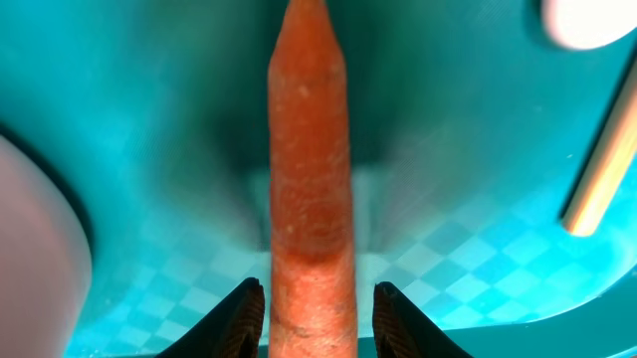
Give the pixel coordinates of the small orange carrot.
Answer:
(311, 179)

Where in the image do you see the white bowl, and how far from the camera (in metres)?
(36, 260), 0.075 metres

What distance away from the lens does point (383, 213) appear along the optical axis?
0.097 m

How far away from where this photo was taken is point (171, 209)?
9.6 cm

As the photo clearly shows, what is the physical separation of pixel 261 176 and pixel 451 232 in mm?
61

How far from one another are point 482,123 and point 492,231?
0.038 meters

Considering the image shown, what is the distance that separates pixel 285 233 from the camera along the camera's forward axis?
79mm

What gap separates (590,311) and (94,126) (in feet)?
0.569

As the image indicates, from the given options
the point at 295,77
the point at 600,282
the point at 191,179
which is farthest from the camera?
the point at 600,282

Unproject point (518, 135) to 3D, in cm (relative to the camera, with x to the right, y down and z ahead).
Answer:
(5.1, -1.2, 8.3)

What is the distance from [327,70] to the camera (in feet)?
0.212

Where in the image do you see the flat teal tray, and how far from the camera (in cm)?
(468, 109), 7.9 cm

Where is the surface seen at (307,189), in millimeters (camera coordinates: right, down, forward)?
(-3, 2, 73)

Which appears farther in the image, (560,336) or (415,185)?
(560,336)

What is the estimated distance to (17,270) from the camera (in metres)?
0.070

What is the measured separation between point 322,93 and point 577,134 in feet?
0.224

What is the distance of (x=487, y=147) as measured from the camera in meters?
0.085

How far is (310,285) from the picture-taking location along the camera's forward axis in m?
0.082

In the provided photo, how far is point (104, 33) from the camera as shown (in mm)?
70

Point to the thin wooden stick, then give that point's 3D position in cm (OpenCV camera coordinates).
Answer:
[602, 170], at (7.4, -0.3, 8.4)

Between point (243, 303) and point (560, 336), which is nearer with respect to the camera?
point (243, 303)
